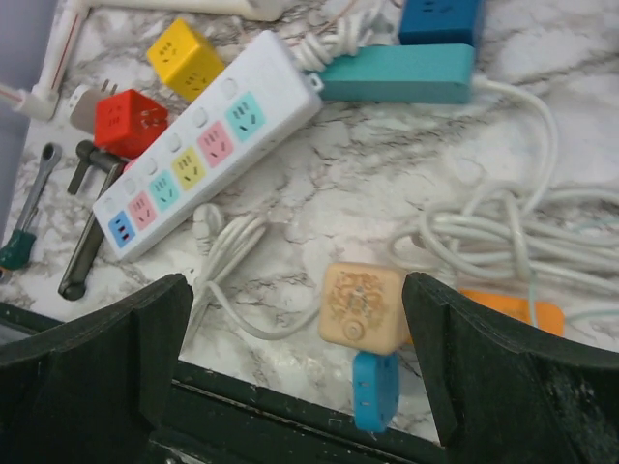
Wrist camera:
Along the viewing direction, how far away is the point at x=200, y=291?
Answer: approximately 37.7 cm
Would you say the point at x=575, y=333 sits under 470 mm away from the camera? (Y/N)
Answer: Y
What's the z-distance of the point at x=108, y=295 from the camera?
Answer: approximately 48.3 cm
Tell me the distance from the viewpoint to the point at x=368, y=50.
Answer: approximately 32.4 cm
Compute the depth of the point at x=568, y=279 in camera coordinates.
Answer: approximately 28.6 cm
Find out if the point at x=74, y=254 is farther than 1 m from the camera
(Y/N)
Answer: N
